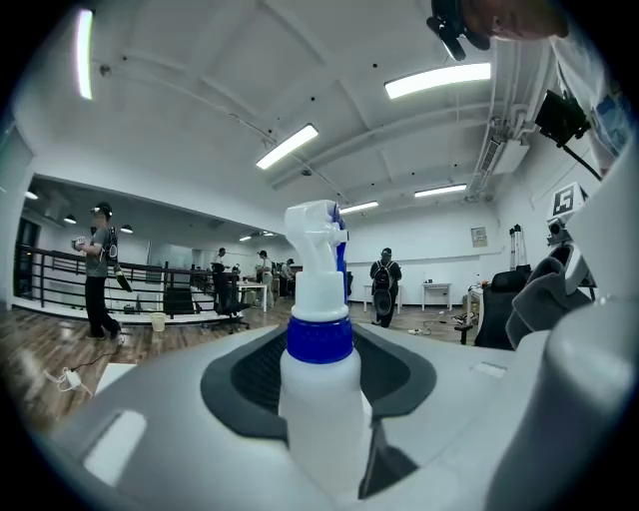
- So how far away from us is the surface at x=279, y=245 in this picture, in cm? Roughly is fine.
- About 535cm from the camera.
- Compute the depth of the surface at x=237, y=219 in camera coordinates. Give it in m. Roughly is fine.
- 3.08m from the camera.
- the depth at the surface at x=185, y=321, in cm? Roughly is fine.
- Roughly 199cm from the viewpoint.
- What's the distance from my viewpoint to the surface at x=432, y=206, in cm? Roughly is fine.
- About 372cm.
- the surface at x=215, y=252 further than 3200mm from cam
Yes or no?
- Yes
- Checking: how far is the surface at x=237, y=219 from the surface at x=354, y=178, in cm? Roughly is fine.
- The distance is about 298cm.
